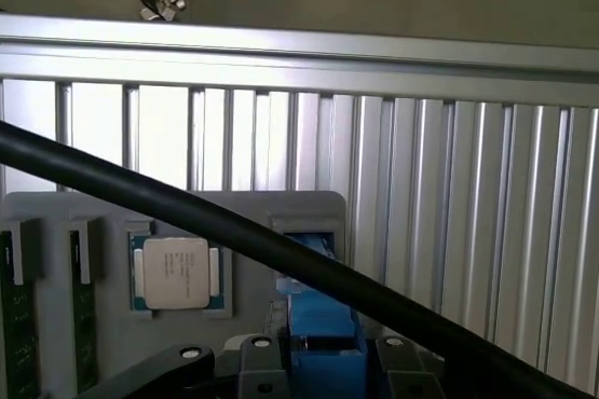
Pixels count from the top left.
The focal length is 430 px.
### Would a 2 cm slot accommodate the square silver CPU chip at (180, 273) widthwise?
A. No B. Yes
A

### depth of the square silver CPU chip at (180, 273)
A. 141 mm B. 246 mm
B

